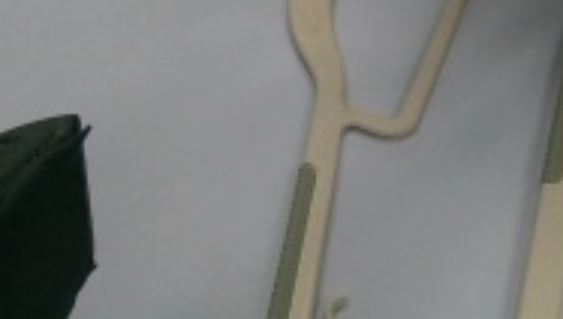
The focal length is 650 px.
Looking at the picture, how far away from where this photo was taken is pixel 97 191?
20.2 cm

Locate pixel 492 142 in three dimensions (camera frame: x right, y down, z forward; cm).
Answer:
(7.2, -0.6, 22.0)

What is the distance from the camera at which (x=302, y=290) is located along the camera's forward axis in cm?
17.8

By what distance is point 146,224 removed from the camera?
0.644 ft

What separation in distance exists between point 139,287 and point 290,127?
7.2 cm

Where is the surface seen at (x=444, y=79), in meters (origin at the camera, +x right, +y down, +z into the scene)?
(0.060, -0.030, 0.237)

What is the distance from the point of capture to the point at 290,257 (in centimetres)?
18.5

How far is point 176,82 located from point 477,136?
107mm

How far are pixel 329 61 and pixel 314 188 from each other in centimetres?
5.9

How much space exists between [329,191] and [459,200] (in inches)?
1.65

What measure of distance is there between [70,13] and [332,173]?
12.4cm

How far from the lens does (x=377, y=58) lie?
242mm

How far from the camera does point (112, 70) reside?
0.23 meters

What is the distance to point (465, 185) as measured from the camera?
209 mm

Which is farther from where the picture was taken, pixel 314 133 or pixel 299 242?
pixel 314 133

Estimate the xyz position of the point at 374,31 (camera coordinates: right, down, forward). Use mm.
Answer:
(37, -50, 252)

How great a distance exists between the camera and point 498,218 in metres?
0.20

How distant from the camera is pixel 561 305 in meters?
0.18

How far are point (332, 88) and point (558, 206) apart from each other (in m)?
0.08
